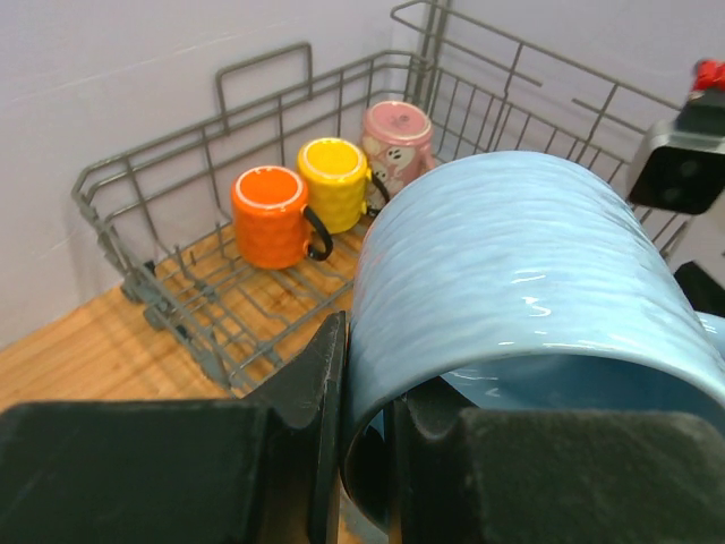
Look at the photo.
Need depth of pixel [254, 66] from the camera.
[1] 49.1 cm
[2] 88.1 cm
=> [1] 49.1 cm
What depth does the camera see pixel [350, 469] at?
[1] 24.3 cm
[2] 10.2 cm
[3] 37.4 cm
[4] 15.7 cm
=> [2] 10.2 cm
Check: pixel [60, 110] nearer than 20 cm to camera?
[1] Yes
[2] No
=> [2] No
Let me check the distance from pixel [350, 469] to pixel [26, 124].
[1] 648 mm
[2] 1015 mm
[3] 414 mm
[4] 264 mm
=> [3] 414 mm
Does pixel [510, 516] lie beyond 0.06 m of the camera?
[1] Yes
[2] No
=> [2] No
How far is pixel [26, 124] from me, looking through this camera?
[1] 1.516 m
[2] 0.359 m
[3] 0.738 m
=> [2] 0.359 m
